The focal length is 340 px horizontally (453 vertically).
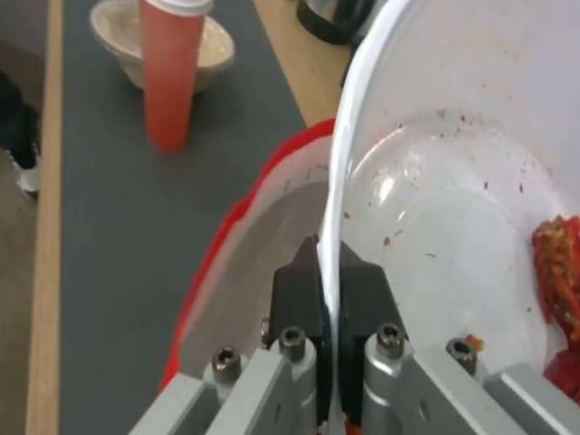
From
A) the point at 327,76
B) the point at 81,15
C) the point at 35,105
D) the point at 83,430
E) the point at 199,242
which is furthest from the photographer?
the point at 35,105

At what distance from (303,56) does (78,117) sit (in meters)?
0.491

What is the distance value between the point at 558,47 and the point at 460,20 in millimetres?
58

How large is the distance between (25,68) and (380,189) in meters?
1.964

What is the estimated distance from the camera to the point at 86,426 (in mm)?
315

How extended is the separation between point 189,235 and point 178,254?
1.11 inches

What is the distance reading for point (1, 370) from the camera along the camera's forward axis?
3.309 ft

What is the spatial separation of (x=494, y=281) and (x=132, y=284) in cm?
36.3

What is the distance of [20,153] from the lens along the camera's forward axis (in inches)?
49.19

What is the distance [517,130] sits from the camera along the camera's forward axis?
0.199m

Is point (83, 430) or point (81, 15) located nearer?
point (83, 430)

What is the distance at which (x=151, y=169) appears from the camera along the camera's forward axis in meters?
0.488

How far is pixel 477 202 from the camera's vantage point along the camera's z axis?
0.203 m

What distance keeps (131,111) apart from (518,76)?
0.509 metres

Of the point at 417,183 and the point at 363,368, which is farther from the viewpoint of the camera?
the point at 417,183

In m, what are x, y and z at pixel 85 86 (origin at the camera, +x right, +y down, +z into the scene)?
(-0.311, -0.149, 0.526)

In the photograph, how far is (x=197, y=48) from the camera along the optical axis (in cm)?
44.6

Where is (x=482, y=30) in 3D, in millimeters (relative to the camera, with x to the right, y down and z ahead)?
(94, -69, 167)

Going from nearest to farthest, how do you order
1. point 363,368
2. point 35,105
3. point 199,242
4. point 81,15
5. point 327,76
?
point 363,368
point 199,242
point 81,15
point 327,76
point 35,105

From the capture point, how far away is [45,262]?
380 millimetres

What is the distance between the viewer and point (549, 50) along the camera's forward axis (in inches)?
6.84

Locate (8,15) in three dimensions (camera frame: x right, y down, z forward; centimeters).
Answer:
(-123.8, -66.4, 153.0)

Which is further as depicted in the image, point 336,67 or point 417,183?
point 336,67
